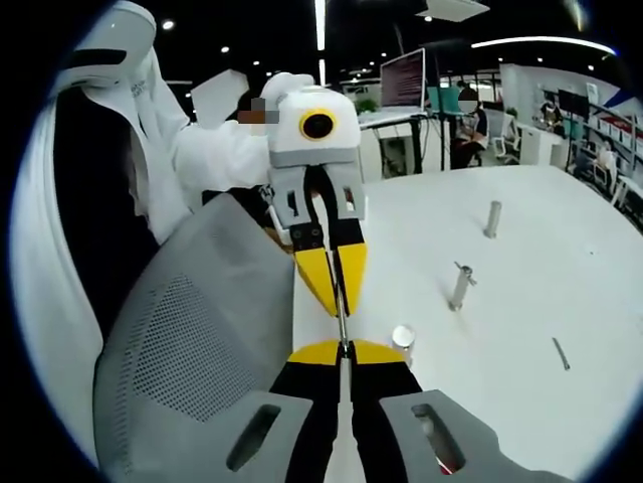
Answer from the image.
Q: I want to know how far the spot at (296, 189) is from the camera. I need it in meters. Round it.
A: I'd estimate 0.17 m.
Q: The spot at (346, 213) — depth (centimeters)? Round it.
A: Around 16 cm.
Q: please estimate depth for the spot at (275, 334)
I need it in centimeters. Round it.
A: Roughly 26 cm.
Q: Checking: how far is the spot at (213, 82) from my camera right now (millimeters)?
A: It's about 2876 mm away.
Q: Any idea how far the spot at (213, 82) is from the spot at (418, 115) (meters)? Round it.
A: About 4.68 m.
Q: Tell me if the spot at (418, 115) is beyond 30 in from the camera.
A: No
